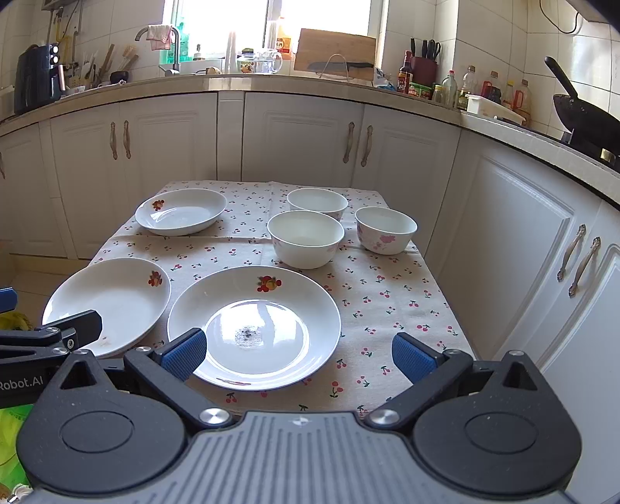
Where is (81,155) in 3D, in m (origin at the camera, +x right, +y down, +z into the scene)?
(-0.864, -0.439, 0.832)

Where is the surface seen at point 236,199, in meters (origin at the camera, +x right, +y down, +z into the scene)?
(-0.144, -0.153, 0.629)

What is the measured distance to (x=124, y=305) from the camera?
12.69 inches

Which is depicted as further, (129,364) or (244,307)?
(244,307)

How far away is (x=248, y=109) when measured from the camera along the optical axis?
81.3 centimetres

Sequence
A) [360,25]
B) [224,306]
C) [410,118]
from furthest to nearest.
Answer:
[360,25], [410,118], [224,306]

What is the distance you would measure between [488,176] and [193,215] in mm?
837

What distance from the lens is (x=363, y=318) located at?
34.8cm

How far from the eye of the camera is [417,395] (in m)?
0.06

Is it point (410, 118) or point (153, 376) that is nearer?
point (153, 376)

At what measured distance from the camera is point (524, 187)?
574 millimetres

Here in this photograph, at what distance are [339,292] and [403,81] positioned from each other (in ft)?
3.94

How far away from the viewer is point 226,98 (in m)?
0.79

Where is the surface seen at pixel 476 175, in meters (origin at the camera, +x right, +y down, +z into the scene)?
(0.581, -0.302, 0.786)

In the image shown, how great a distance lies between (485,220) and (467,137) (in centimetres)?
31.4

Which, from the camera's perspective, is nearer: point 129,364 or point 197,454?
point 197,454

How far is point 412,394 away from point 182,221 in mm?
535

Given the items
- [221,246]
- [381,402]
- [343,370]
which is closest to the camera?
[381,402]

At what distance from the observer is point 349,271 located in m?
0.43

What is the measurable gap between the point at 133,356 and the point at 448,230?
1095mm

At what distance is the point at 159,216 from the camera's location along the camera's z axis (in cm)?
52.5

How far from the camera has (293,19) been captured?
1.03m

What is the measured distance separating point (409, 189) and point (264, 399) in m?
0.94
